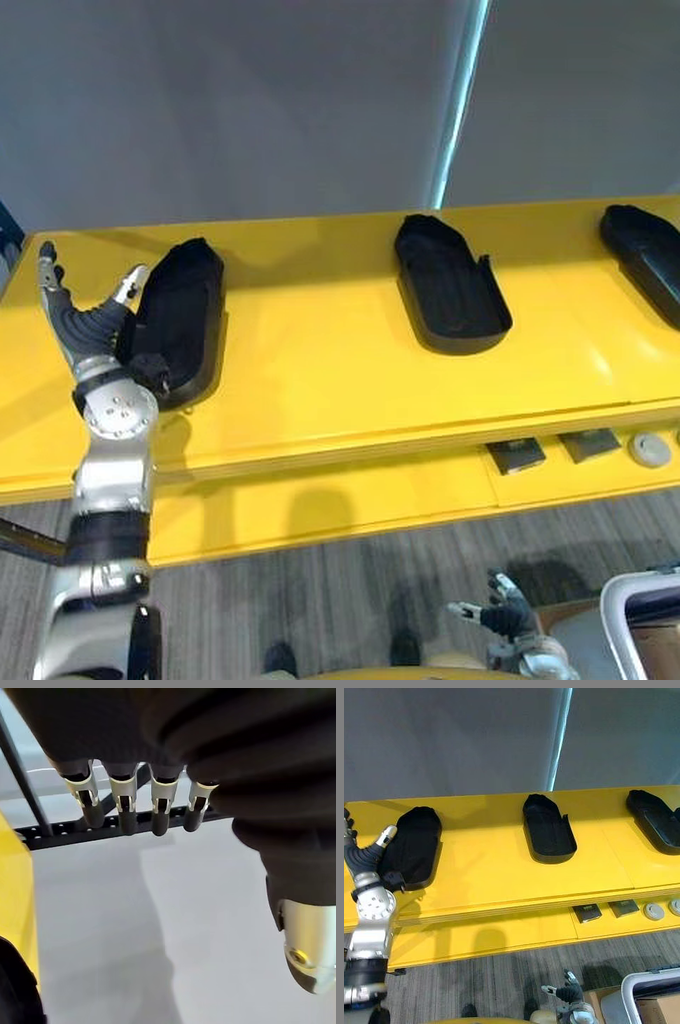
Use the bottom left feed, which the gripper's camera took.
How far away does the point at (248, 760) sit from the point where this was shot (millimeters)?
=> 61 millimeters
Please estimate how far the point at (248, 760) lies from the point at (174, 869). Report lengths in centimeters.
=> 73.4 centimeters
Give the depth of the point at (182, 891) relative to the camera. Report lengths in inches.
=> 29.6 inches
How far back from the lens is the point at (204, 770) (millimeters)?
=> 68 millimeters
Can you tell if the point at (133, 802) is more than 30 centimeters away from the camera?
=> No
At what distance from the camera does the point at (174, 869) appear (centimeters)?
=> 79.1 centimeters
